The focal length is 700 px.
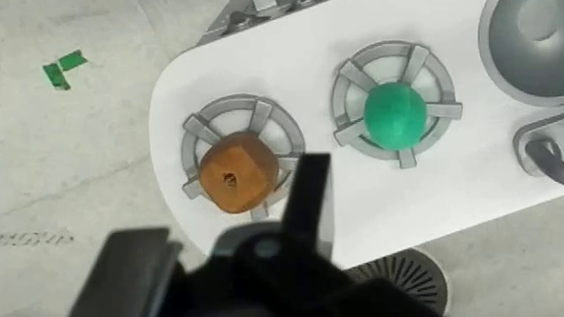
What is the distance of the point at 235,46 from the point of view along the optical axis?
0.732 metres

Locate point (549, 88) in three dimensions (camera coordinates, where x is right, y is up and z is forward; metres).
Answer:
(0.288, 0.075, 0.719)

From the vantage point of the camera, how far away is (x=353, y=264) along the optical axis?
81.8 centimetres

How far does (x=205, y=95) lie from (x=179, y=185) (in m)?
0.106

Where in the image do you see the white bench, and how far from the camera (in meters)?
(451,190), 0.778 meters

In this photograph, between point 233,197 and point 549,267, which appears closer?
point 233,197

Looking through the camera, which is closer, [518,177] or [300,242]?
[300,242]

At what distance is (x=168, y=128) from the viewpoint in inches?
30.32

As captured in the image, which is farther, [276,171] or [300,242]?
[276,171]

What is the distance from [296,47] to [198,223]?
0.742 ft

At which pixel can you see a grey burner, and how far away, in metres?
(443, 110), 0.727 metres

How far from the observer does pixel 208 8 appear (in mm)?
1163

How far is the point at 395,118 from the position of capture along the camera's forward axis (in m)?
0.701

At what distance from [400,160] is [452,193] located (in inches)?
2.94

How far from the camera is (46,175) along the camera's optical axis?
1305 mm

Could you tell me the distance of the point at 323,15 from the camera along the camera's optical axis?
0.712 metres

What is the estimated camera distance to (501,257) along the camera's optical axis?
1287 mm

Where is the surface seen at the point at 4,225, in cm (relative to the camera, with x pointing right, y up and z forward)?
(-48.0, -11.4, 134.9)

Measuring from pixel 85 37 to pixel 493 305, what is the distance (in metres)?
0.879
